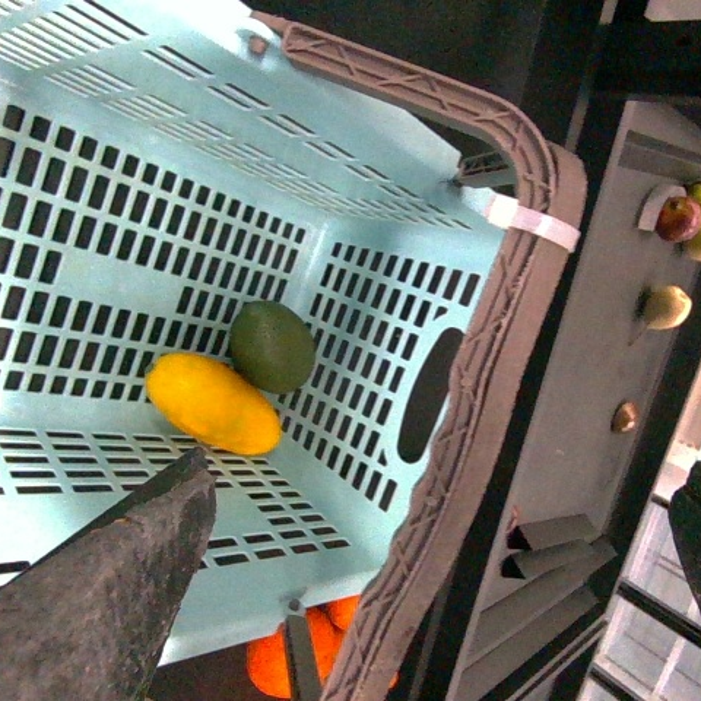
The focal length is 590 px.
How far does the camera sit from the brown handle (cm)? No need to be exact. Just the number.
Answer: 21
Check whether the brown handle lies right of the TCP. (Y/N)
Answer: Y
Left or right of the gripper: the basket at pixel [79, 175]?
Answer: left
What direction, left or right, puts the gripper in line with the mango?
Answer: left
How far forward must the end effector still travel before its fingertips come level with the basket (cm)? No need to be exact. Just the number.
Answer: 29
